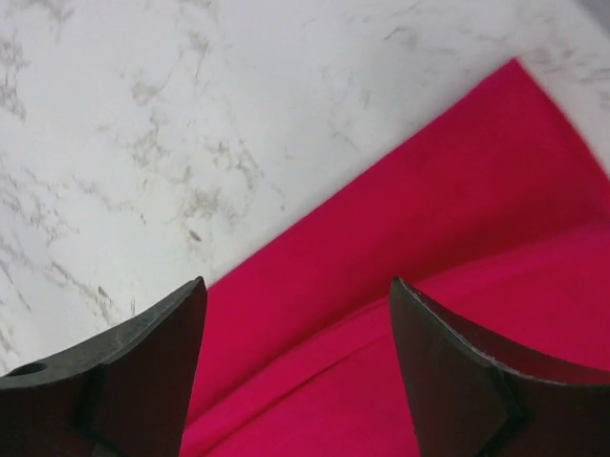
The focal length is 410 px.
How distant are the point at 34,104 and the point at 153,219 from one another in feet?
0.57

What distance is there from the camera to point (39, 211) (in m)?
0.40

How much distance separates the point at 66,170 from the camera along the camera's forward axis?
0.38m

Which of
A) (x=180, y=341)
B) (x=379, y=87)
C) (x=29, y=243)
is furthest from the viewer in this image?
(x=29, y=243)

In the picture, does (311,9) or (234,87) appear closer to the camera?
(311,9)

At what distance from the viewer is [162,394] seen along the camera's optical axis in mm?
102

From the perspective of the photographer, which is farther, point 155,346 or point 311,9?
point 311,9

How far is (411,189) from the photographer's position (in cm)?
24.9

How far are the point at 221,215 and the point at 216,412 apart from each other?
0.17 meters

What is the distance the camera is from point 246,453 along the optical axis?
1.077ft

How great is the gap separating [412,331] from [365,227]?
14.8cm

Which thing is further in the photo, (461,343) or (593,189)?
(593,189)

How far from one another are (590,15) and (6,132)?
0.48 metres

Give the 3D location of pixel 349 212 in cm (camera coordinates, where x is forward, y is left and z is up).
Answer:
(26.6, -2.9, 1.0)

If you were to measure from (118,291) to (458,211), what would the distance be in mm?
299

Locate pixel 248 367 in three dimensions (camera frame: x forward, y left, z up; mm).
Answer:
(316, 44, -108)

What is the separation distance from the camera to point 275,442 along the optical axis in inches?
12.42

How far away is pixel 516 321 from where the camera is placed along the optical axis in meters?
0.23

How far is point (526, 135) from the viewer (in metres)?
0.22

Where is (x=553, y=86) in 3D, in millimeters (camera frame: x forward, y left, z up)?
(214, -130, 74)

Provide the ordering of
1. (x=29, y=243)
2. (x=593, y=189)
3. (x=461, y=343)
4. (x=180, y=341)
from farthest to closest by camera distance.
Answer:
(x=29, y=243), (x=593, y=189), (x=180, y=341), (x=461, y=343)

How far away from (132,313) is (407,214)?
0.860 feet

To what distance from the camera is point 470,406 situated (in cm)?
7.9
